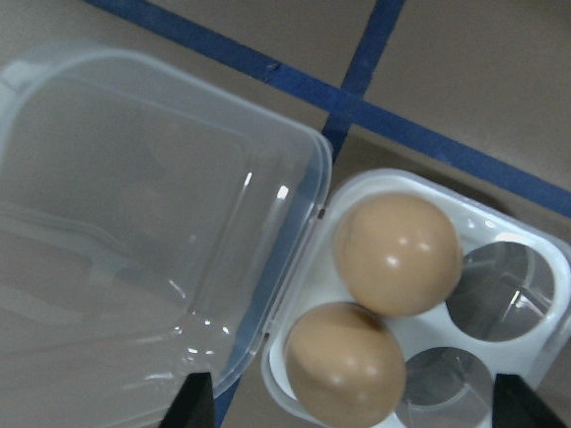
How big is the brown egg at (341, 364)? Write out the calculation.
Physical size ≈ 4.4 cm
Endpoints: (298, 320), (390, 413)
Size in pixels = √((390 − 298)² + (413 − 320)²) = 131 px
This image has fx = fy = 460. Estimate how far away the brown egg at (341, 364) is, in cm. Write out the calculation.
Distance from the camera = focal length × physical size / size in pixels = 460 × 4.4 / 131 = 15.5 cm
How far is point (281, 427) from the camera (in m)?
0.220
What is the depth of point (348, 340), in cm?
14.9
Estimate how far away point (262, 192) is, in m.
0.193
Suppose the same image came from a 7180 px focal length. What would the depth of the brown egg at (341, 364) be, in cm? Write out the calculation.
Distance from the camera = focal length × physical size / size in pixels = 7180 × 4.4 / 131 = 241.2 cm
